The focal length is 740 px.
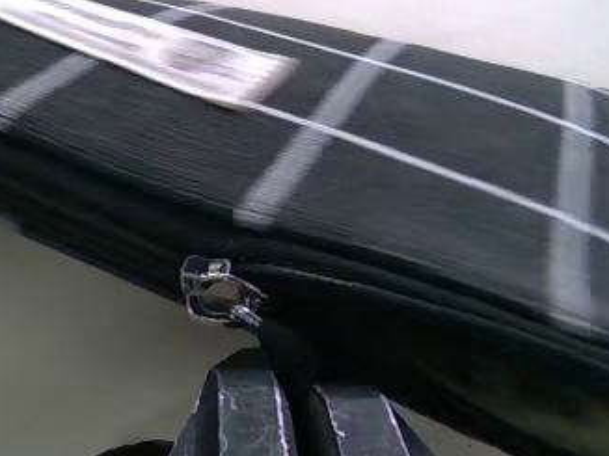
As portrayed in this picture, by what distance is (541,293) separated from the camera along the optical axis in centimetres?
9.4

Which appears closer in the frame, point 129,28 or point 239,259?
point 239,259

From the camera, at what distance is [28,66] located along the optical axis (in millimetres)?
124

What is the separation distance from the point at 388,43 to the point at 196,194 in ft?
0.27

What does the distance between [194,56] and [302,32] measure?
0.03m

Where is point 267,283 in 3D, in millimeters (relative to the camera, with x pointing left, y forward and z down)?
(5, 96, 7)

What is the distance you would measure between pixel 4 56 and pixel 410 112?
2.84 inches

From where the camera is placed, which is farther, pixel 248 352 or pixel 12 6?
pixel 12 6

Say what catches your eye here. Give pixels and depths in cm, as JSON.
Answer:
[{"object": "black pull strap", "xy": [278, 352], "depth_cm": 9.5}]

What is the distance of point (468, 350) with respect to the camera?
0.09 metres

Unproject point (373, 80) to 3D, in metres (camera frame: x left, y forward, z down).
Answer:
(-0.013, 0.145, -0.028)

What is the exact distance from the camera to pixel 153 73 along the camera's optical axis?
0.428 feet

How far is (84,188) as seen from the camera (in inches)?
4.13

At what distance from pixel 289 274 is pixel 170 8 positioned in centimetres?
8.8

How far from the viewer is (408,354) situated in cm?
9.3

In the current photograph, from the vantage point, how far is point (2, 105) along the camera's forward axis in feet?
0.36

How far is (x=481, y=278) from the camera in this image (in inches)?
3.67
